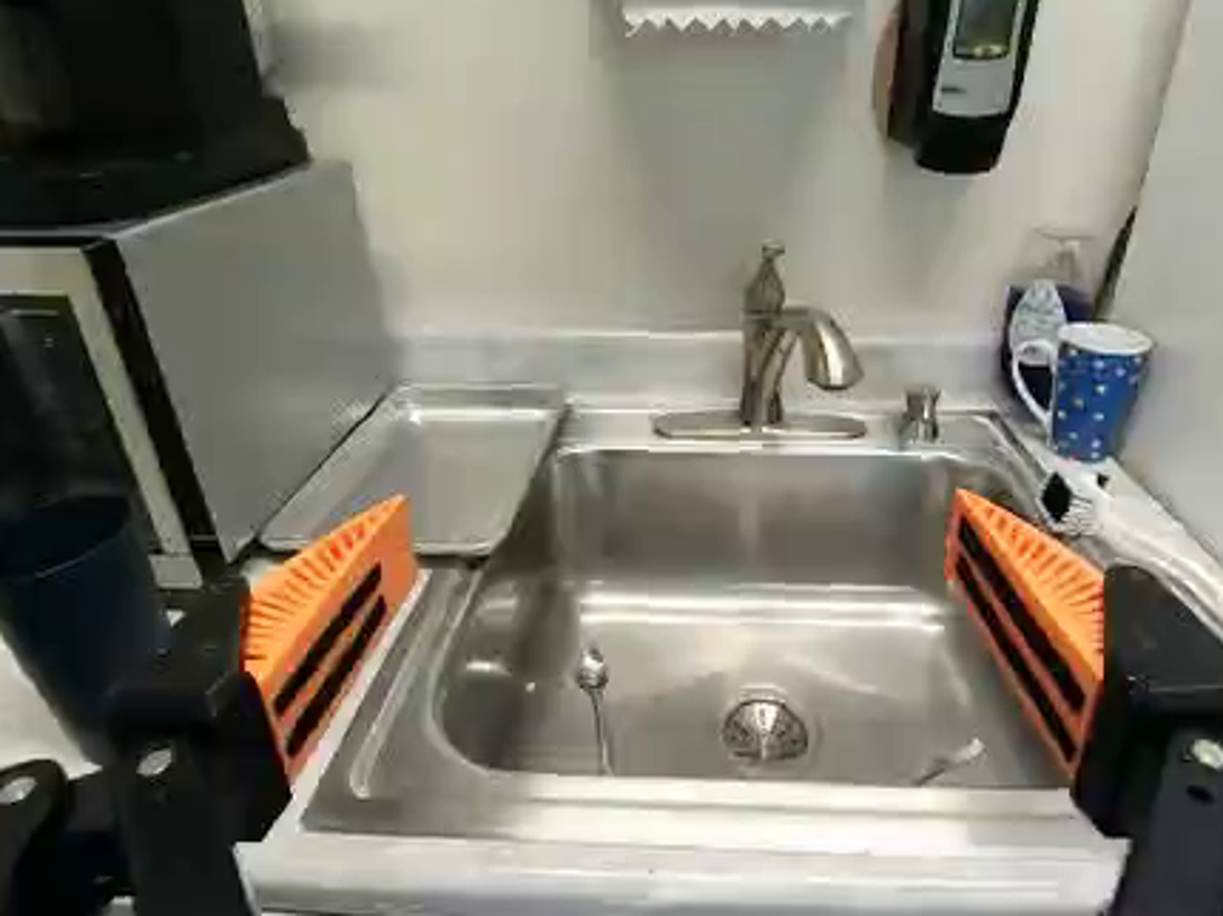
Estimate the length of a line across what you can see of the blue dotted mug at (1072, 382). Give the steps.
Actual size ≈ 14.7 cm
Endpoints: (1053, 448), (1091, 322)
Apparent size = √((1091 − 1053)² + (448 − 322)²) = 132 px
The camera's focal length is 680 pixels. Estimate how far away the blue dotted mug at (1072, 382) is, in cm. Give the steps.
Depth = focal length × actual size / apparent size = 680 × 14.7 / 132 = 75.7 cm
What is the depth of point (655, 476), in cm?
81.9
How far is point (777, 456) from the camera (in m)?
0.804
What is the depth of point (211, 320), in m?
0.560
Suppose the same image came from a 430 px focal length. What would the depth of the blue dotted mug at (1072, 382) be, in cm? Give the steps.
Depth = focal length × actual size / apparent size = 430 × 14.7 / 132 = 47.9 cm
